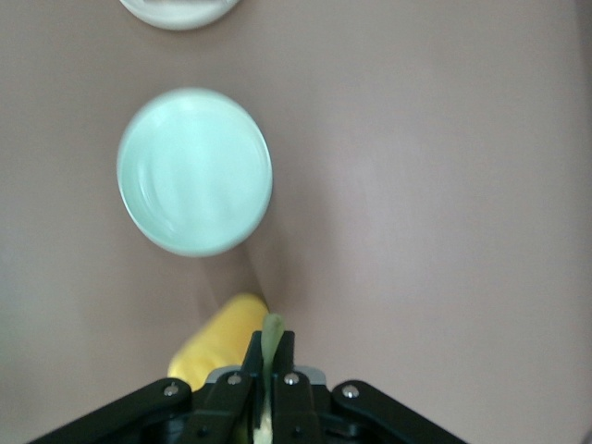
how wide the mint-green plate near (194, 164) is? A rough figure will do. 20 centimetres
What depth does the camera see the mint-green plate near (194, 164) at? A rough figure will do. 46 centimetres
